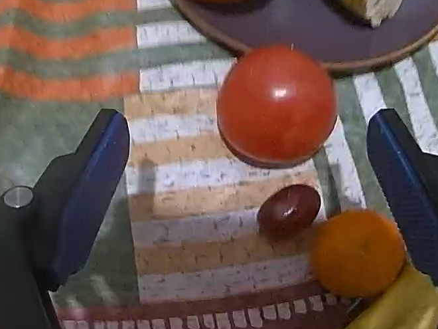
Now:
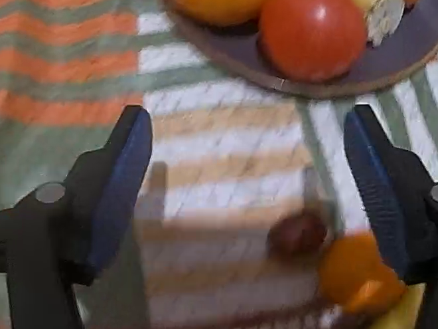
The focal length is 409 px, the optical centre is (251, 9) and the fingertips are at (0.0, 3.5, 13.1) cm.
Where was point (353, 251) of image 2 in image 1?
[347, 232]
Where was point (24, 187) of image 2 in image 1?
[19, 162]
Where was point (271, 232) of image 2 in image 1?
[261, 212]
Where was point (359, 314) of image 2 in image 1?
[353, 297]
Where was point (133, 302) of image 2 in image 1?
[121, 278]
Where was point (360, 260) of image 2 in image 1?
[353, 242]
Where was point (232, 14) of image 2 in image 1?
out of view
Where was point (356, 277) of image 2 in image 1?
[349, 259]
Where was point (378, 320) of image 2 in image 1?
[373, 305]
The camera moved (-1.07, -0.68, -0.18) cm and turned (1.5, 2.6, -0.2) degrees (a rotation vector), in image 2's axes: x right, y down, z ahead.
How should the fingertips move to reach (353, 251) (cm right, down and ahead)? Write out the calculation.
In image 1: (347, 232)
Lens distortion: too large to triangulate
Depth by eye ≈ 13.4 cm
Right of the camera ≈ 4.0 cm
Down from the camera ≈ 9.3 cm
From the fingertips = (right, down, depth) - fingertips = (4.0, 9.3, 13.4) - (0.0, 3.5, 13.1) = (4.0, 5.8, 0.3) cm
Between the fingers? no
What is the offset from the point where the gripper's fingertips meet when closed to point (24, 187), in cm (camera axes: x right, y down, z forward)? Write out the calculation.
In image 1: (19, 162)
Lens distortion: large, but it has little effect on this depth
Without the rotation = (19, 162) rotated by (-1.5, -2.6, 0.2) degrees = (-9, 178)
Parallax in x = -9 - 24 = -33 px
Pixels from centre = -9 - 251 = -260 px
Depth = (focal length × move right - pixels from centre × move ahead) / parallax = (409 × (-1.07) - (-260) × (-0.18)) / (-33) = (-437.63 - 46.8) / (-33) = -484.43 / (-33) = 14.7 cm
Right of the camera ≈ -10.0 cm
Down from the camera ≈ 7.8 cm
From the fingertips = (right, down, depth) - fingertips = (-10.0, 7.8, 14.7) - (0.0, 3.5, 13.1) = (-10.0, 4.3, 1.6) cm
Between the fingers? no
